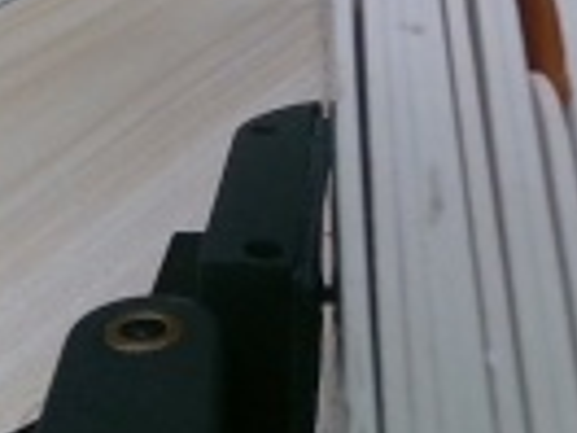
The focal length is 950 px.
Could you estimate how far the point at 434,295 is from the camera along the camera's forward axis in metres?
0.074

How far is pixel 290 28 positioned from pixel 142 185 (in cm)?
5.7

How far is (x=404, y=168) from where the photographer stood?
0.080 meters

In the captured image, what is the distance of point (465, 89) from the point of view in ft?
0.271

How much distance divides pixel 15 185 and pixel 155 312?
0.139m

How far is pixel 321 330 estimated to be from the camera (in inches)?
3.29

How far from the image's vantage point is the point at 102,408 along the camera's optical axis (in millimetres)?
69

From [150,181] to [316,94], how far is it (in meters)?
0.044

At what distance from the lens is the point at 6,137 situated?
0.709 ft

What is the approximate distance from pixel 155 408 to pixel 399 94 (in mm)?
34

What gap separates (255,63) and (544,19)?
147mm

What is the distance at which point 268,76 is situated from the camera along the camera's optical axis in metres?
0.226

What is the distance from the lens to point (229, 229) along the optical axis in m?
0.087

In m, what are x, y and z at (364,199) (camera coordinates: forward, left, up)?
(0.080, -0.007, 0.002)

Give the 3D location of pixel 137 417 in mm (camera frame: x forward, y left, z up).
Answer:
(67, 10, -14)

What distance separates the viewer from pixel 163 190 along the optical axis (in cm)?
20.7

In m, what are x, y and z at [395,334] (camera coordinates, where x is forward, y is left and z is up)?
(0.073, -0.008, -0.009)

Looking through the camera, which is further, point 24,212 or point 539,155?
point 24,212
